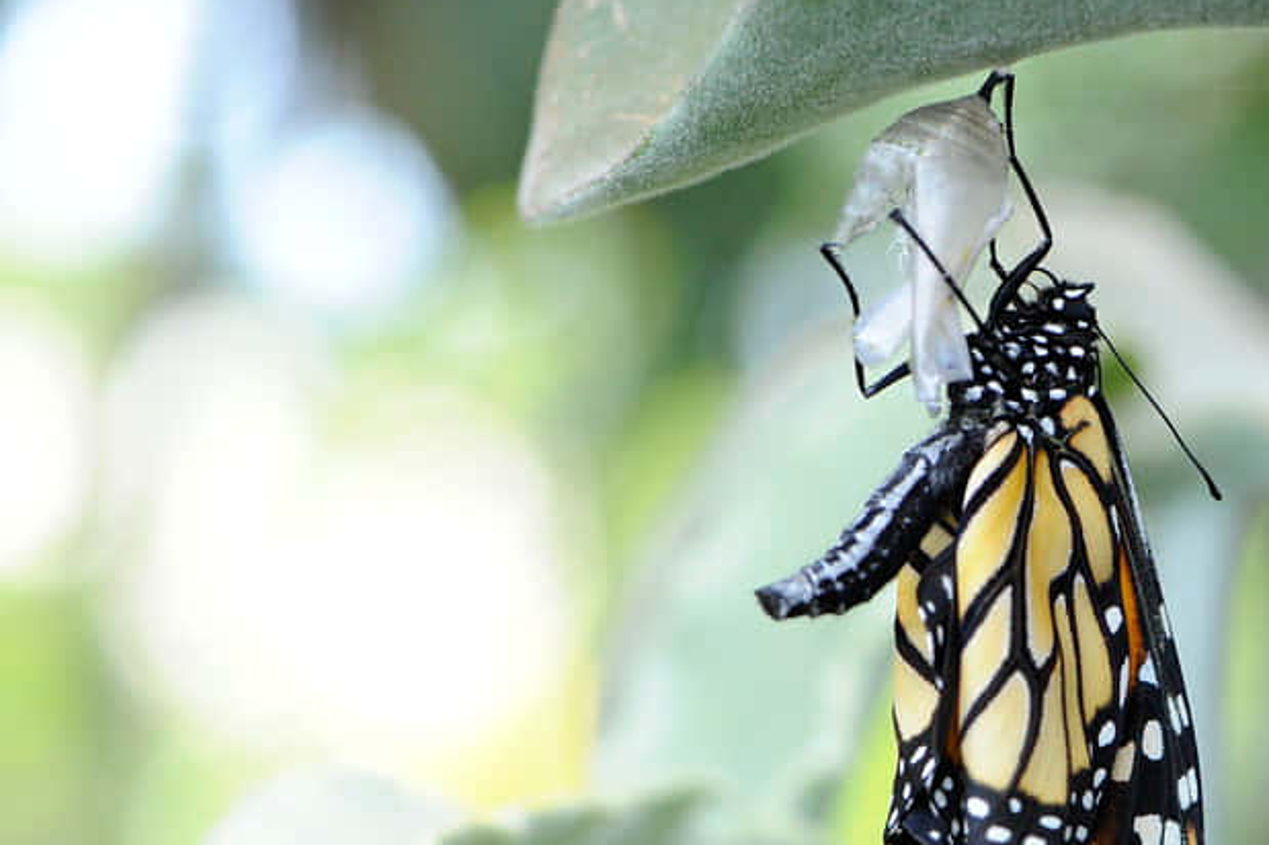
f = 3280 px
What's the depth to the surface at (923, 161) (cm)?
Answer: Approx. 24.5cm.
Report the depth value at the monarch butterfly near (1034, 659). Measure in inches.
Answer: Approx. 10.5in.
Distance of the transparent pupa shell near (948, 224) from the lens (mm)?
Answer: Approx. 248mm.
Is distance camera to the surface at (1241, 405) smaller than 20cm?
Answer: No.
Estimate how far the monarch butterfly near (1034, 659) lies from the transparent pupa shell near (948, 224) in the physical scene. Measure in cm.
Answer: Approx. 3.9cm.
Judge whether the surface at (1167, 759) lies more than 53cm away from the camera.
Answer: No.
